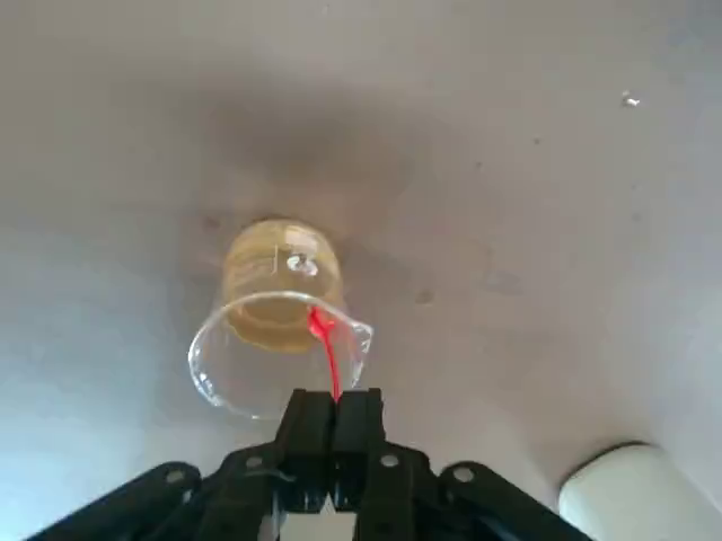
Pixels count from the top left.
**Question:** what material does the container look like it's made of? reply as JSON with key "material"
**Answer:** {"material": "clear glass or plastic"}

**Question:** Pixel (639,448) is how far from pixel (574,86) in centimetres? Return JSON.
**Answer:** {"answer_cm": 35.1}

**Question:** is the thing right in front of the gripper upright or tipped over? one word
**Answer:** upright

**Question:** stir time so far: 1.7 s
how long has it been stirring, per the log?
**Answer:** It's been stirring for 1.7 s.

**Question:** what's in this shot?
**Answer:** A black gripper holds a thin red stick in a clear beaker of amber liquid on a plain grey-brown surface, with a white rounded object at the lower right.

